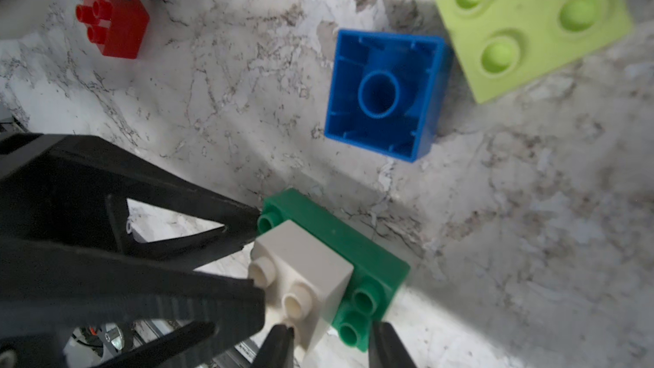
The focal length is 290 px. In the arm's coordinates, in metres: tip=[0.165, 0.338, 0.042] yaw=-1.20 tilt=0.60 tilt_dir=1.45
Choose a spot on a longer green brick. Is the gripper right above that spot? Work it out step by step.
Longer green brick: at (361, 243)
Where the gripper would land: (326, 343)
Error right in the image ~ -0.001 m
Error up in the image ~ 0.023 m
Image right, in the arm's axes = (cos(yaw), sin(yaw)) = (cos(-1.20), sin(-1.20)) = (0.362, -0.932)
Image up, in the arm's axes = (-sin(yaw), cos(yaw)) = (0.932, 0.362)
Move = error right * image right + error up * image up = -0.001 * (0.362, -0.932) + 0.023 * (0.932, 0.362) = (0.021, 0.009) m
New position = tip + move = (0.165, 0.338) + (0.021, 0.009) = (0.186, 0.347) m
Distance to move = sqrt(0.021**2 + 0.009**2) = 0.023 m
Lined up (within 0.02 m)? 0.023 >= 0.02, so no
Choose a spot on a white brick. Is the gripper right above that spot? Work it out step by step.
White brick: at (303, 265)
Where the gripper would land: (326, 343)
Error right in the image ~ -0.009 m
Error up in the image ~ 0.024 m
Image right, in the arm's axes = (cos(yaw), sin(yaw)) = (cos(-1.20), sin(-1.20)) = (0.362, -0.932)
Image up, in the arm's axes = (-sin(yaw), cos(yaw)) = (0.932, 0.362)
Move = error right * image right + error up * image up = -0.009 * (0.362, -0.932) + 0.024 * (0.932, 0.362) = (0.019, 0.017) m
New position = tip + move = (0.165, 0.338) + (0.019, 0.017) = (0.184, 0.355) m
Distance to move = sqrt(0.019**2 + 0.017**2) = 0.025 m
Lined up (within 0.02 m)? 0.025 >= 0.02, so no
